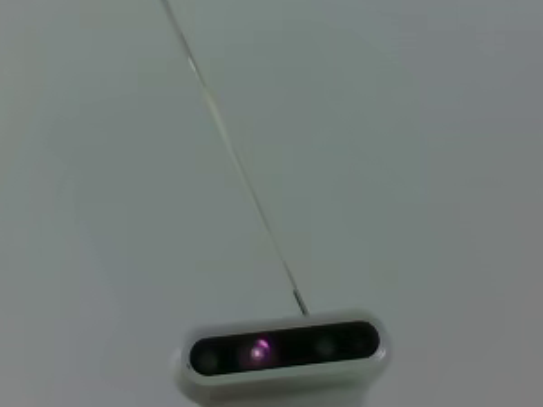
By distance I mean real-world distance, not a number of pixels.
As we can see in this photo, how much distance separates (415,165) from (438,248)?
62mm

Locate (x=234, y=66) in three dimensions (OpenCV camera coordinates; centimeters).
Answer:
(-2.7, -10.1, 80.2)

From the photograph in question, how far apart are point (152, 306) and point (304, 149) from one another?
159 millimetres

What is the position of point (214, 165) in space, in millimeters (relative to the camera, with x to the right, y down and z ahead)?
(-42, -28, 798)

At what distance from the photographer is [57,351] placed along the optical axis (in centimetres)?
78.4

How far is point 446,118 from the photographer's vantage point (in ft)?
2.618

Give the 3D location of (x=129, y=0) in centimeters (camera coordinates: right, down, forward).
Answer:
(-10.5, -15.1, 80.6)

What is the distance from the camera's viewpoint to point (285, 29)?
80.4 cm

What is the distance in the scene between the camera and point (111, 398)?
30.79 inches

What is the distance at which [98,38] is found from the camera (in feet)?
2.636

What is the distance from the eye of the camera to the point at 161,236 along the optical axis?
2.604 feet

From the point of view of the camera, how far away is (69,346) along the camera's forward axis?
30.90 inches

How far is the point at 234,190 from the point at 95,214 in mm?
103

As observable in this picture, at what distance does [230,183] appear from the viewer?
797 mm

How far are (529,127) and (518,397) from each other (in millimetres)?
190

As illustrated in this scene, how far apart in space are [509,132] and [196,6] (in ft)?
0.803

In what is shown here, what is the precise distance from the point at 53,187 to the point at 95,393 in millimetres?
152

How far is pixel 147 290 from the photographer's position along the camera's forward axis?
2.593 ft
